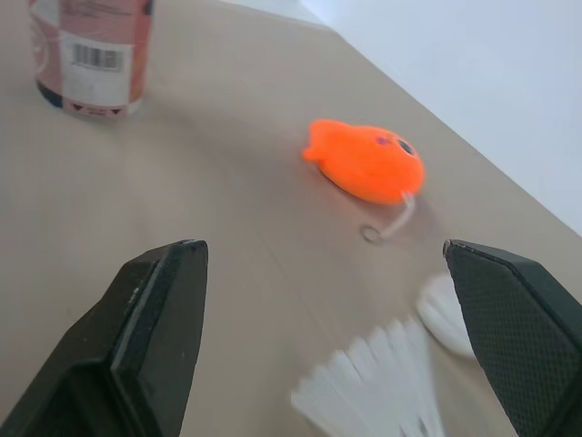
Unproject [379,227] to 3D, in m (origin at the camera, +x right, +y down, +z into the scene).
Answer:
(0.067, 0.005, 0.276)

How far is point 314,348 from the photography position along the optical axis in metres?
0.182

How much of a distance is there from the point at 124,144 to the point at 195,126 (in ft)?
0.204

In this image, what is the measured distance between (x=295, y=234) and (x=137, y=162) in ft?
0.373

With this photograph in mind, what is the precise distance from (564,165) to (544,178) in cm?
2.6

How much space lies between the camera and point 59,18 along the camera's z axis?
0.690 feet

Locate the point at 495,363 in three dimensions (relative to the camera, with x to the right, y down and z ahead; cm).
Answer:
(4.5, 3.2, 7.8)

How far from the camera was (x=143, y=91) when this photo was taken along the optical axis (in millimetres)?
295

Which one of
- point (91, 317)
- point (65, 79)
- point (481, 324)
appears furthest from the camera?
point (65, 79)

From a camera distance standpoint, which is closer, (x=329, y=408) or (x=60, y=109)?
(x=329, y=408)

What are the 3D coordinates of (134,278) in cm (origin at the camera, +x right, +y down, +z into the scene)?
(-3.1, 1.1, 7.0)

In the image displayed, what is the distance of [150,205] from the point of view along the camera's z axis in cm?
21.1

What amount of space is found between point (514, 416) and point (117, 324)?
0.078m

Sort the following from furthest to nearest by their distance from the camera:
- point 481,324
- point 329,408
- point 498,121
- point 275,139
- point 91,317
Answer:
1. point 498,121
2. point 275,139
3. point 329,408
4. point 481,324
5. point 91,317

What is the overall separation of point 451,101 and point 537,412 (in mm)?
533

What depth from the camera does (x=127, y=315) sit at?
0.199 feet

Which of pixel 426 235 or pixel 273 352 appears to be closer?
pixel 273 352

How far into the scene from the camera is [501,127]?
0.472m

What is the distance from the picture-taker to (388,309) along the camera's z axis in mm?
219

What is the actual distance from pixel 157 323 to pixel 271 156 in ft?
0.793

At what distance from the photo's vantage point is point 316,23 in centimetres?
69.0

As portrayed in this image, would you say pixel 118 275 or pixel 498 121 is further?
pixel 498 121

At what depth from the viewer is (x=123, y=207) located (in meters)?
0.203
